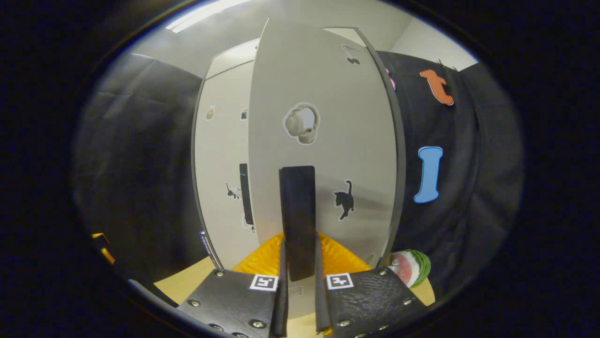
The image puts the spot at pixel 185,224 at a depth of three hundred twenty-nine millimetres.
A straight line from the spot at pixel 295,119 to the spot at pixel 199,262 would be five hundred ninety-one millimetres long.
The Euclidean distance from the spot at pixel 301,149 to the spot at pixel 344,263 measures one hundred twenty-five millimetres.
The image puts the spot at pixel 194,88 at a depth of three hundred twenty-four millimetres.
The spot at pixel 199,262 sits three hundred fifty millimetres from the camera.
